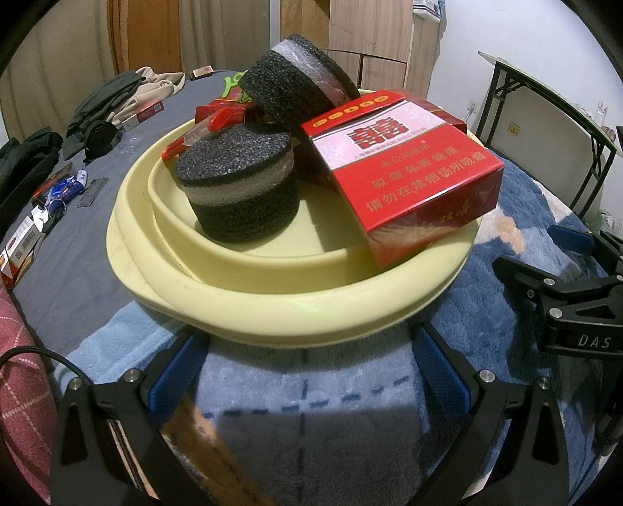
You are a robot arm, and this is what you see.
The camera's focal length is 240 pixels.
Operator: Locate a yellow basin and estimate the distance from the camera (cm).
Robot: column 296, row 315, 6.7 cm
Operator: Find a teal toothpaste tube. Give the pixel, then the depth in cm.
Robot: The camera can't see the teal toothpaste tube from here.
